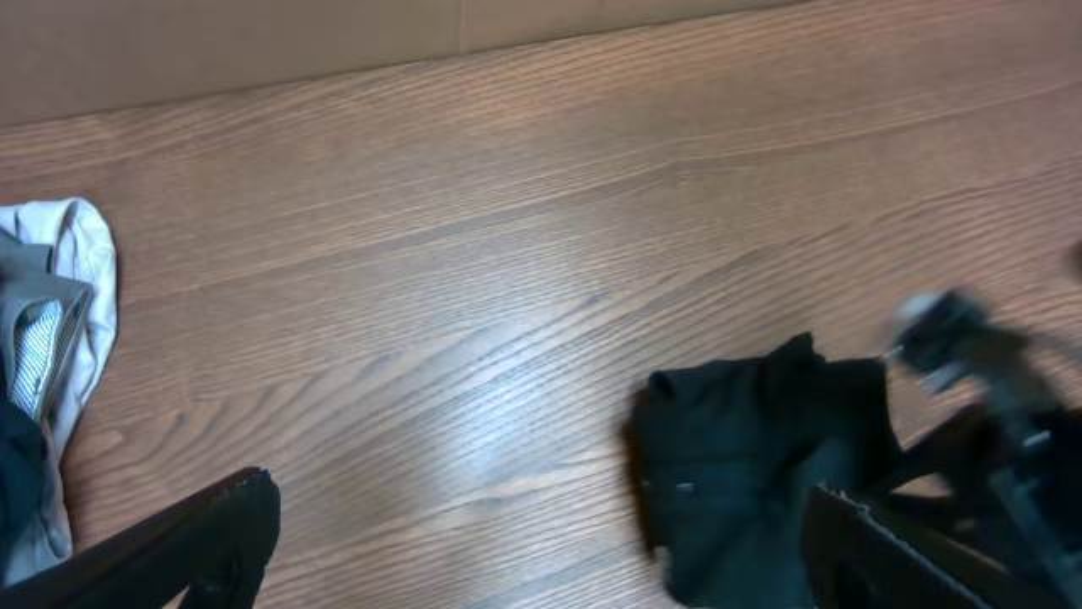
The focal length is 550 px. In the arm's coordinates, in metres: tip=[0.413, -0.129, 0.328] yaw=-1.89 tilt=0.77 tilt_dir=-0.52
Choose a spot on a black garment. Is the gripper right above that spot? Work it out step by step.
Black garment: at (756, 428)
Going straight down, the gripper lands at: (457, 479)
Gap right in the picture ≈ 0.225 m
Gap up in the picture ≈ 0.039 m
Picture right, in the arm's axes = (cos(yaw), sin(yaw)) = (cos(-1.89), sin(-1.89)) = (-0.314, -0.949)
Picture up, in the arm's axes = (-sin(yaw), cos(yaw)) = (0.949, -0.314)
Move = gap right × picture right + gap up × picture up = 0.225 × (-0.314, -0.949) + 0.039 × (0.949, -0.314) = (-0.034, -0.226) m
Goal = tip + move = (0.413, -0.129) + (-0.034, -0.226) = (0.379, -0.355) m
Length of the move = √((-0.034)² + (-0.226)²) = 0.229 m
Lined up (within 0.02 m)? 0.229 ≥ 0.02, so no
